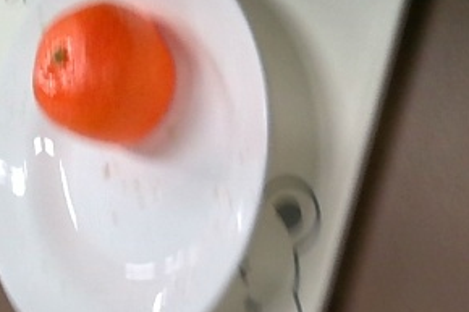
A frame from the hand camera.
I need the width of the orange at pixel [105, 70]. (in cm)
My estimate is 7.1 centimetres.
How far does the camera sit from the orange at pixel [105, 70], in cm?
I'd say 29.5 centimetres.
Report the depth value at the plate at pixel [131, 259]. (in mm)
Maybe 349 millimetres.
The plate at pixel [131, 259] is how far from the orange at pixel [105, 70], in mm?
About 105 millimetres.
